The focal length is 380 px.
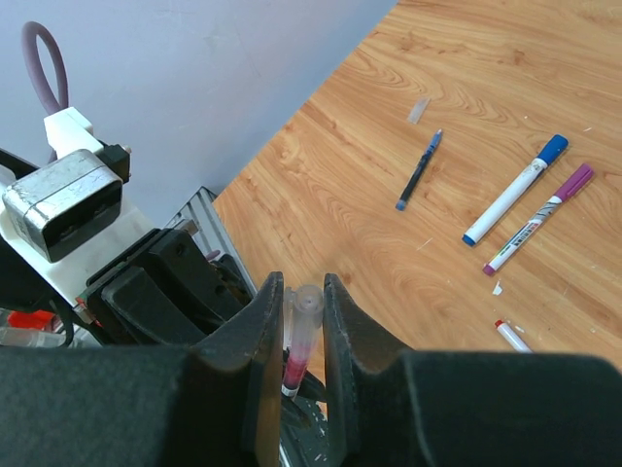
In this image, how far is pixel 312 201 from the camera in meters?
0.572

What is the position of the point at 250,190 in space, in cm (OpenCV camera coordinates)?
(-10.4, -7.3, 67.8)

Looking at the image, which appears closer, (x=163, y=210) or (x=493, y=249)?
(x=493, y=249)

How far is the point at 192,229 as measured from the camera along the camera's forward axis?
0.764 feet

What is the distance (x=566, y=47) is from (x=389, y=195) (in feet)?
0.871

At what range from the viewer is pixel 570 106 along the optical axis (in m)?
0.405

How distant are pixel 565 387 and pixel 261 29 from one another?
0.718 meters

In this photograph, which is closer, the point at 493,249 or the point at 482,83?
the point at 493,249

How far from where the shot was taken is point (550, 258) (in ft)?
1.157

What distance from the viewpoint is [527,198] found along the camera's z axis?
0.389 m

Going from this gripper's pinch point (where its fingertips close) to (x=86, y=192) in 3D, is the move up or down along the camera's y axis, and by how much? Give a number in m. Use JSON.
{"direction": "up", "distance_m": 0.037}

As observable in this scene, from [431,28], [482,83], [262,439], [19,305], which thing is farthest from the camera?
[431,28]

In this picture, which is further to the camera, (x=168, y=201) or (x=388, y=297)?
(x=168, y=201)

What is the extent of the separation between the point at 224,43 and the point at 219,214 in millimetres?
294

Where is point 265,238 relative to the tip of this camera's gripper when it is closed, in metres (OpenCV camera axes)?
(-0.060, -0.007, 0.448)

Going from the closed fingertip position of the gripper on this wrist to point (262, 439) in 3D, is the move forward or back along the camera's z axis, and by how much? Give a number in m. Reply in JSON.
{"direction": "back", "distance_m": 0.083}

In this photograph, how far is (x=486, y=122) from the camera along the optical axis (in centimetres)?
45.7

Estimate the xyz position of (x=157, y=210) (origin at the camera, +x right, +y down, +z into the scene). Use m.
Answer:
(-0.302, -0.041, 0.756)

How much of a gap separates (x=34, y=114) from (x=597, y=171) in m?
0.738

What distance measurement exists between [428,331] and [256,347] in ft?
1.143

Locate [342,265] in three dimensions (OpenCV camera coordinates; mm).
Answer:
(44, 44, 489)

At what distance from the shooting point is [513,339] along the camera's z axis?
33.5 centimetres

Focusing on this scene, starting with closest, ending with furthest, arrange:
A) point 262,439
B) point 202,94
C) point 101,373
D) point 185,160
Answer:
point 101,373, point 262,439, point 202,94, point 185,160

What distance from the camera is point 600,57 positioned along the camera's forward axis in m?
0.410

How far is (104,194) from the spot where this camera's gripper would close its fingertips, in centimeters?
9.8

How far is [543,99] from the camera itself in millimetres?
427

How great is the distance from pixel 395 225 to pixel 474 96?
19.7cm
